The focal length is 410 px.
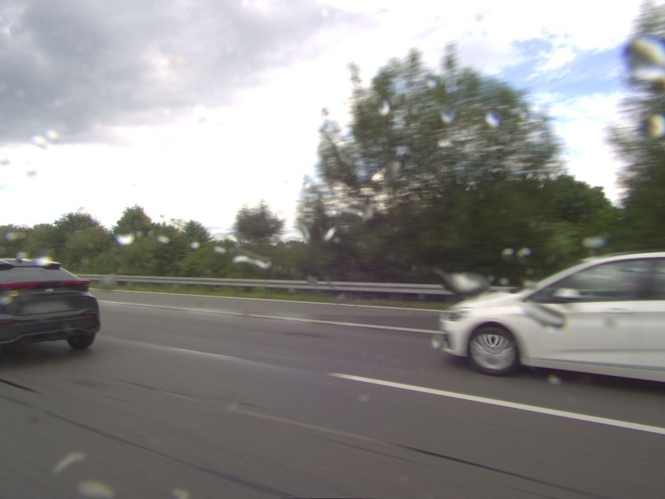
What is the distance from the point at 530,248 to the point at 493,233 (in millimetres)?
1813

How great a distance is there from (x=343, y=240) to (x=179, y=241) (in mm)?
13397

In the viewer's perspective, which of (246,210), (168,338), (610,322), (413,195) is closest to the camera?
(610,322)

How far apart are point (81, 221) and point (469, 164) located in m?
61.1

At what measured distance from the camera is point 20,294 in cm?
495

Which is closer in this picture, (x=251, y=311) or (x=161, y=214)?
(x=251, y=311)

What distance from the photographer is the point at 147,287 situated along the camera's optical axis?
22.4 metres

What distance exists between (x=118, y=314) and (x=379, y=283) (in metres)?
13.1

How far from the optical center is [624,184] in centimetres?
1269

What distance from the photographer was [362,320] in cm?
1039

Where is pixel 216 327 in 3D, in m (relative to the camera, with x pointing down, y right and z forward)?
(1.74, -2.70, 9.45)

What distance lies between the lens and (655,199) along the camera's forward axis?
39.2ft

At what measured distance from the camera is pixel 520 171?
1809 centimetres

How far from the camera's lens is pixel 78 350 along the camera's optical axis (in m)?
6.83

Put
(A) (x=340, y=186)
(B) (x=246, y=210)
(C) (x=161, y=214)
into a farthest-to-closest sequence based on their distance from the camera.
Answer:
1. (C) (x=161, y=214)
2. (B) (x=246, y=210)
3. (A) (x=340, y=186)

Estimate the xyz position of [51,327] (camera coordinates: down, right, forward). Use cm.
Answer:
(95, -356, 512)

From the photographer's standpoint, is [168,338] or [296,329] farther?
[296,329]

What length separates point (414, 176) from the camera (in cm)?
1628

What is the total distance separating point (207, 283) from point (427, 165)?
37.1 ft

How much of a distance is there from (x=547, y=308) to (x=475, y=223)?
11.6m

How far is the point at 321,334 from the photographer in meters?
8.47

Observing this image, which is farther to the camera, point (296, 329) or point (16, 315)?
point (296, 329)

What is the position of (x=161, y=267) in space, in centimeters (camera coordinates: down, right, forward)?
(114, -1133, 2690)
